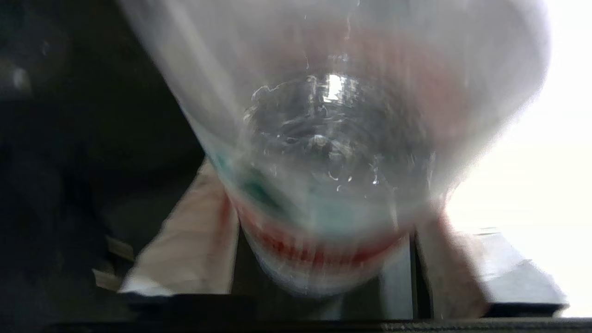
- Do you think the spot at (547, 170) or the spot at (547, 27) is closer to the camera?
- Closer: the spot at (547, 170)
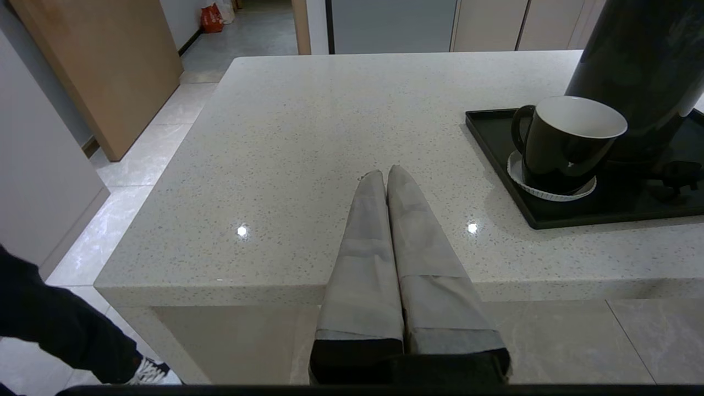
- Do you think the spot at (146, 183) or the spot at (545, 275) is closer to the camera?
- Closer: the spot at (545, 275)
